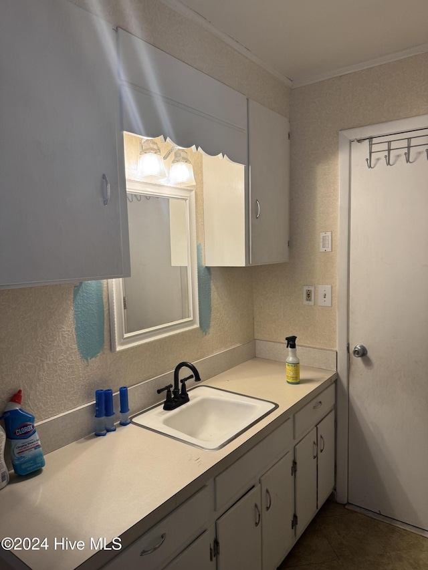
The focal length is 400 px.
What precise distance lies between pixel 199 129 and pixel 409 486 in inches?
84.3

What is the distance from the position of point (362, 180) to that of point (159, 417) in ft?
5.30

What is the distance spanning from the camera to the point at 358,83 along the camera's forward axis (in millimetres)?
2189

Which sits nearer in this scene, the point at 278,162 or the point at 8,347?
the point at 8,347

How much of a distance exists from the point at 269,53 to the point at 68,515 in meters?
2.16

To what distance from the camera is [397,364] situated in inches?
86.1

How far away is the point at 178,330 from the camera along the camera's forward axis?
205 cm

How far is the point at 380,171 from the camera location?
2145mm

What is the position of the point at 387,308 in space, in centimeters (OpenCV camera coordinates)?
(94, 13, 218)

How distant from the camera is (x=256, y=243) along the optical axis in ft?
7.01

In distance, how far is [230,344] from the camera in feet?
7.96

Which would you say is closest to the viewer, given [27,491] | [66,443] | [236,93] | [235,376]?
[27,491]

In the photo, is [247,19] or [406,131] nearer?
[247,19]

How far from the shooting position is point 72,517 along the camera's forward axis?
3.63 ft

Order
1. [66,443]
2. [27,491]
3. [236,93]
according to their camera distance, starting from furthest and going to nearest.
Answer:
[236,93], [66,443], [27,491]

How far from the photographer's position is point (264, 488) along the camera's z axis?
5.54 feet

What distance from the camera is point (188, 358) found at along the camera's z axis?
2.10 metres

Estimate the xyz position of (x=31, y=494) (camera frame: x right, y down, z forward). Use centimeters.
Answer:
(-55, 63, 122)

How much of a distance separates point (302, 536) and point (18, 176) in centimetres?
220

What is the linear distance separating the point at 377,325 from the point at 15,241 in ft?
6.13

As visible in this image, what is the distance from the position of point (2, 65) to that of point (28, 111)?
0.12 m

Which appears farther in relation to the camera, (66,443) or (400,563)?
(400,563)

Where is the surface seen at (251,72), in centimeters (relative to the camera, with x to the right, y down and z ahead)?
(20, -110, 208)
